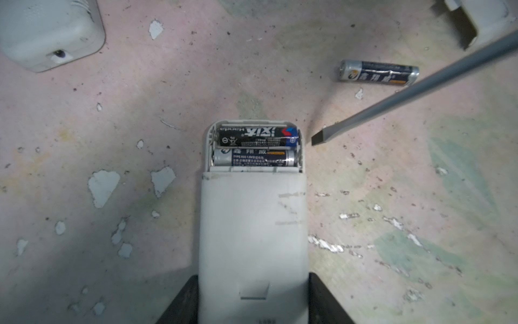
Operator: How much distance separates the camera from the black battery at column 257, row 136?
Robot: Estimated at 9.6 centimetres.
Operator: Could you tell me how long the loose battery at column 378, row 73 is in the real world?
Robot: It comes to about 4.4 centimetres.
Operator: How much distance separates the camera from the loose battery at column 378, row 73?
Robot: Somewhere near 10.5 centimetres.
Operator: what's the real distance the remote control at column 252, row 224 to the loose battery at column 378, row 73
Robot: About 10.9 centimetres apart.
